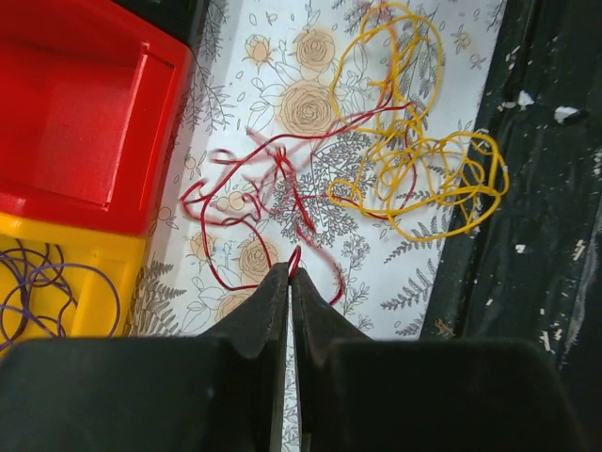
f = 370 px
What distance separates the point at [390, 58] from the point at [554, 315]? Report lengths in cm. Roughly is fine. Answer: 20
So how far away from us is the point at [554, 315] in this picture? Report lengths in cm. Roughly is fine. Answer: 23
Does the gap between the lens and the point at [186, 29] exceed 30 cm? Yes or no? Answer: no
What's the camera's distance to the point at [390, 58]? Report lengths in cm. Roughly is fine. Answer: 24
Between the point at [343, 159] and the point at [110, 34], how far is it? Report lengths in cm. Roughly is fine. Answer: 16
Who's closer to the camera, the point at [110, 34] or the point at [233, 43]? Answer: point at [110, 34]
